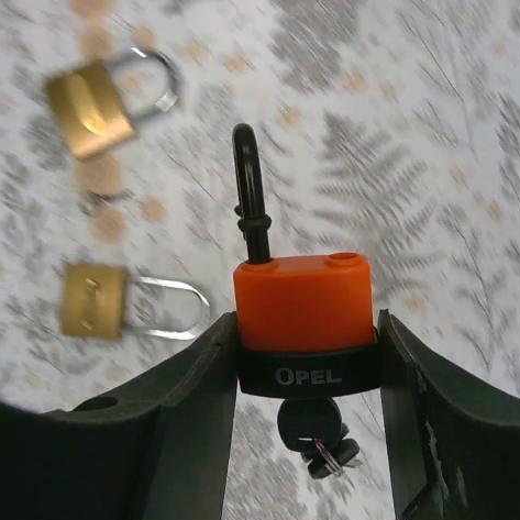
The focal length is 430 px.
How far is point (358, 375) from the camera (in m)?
0.133
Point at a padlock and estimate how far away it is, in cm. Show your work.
Pixel: (85, 98)
Edges: (58, 122), (177, 73)
Size in pixels = sqrt((177 - 58)^2 + (122 - 73)^2) = 129 px
True size ≈ 9.8 cm
Depth = focal length * true size / size in pixels = 430 * 9.8 / 129 = 32.7 cm
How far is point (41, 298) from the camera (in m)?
0.345
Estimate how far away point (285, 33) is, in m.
0.344
